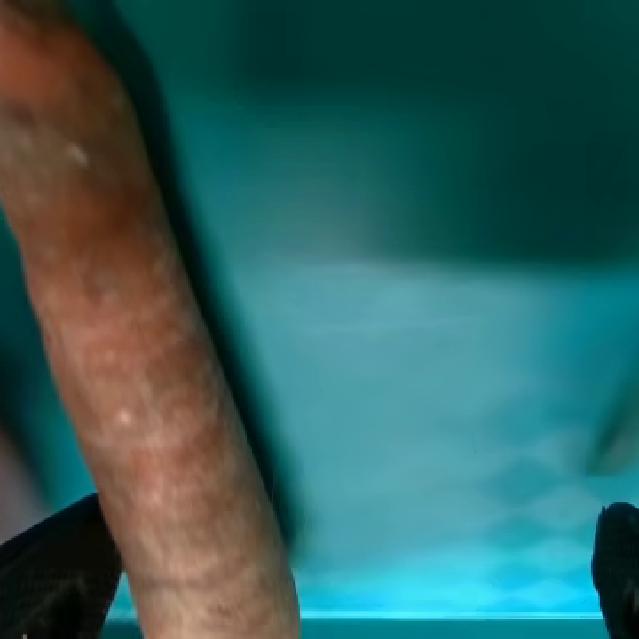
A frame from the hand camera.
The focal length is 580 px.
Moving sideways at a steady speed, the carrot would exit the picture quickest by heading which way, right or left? Left.
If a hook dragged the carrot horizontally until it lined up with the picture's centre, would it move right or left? Right.
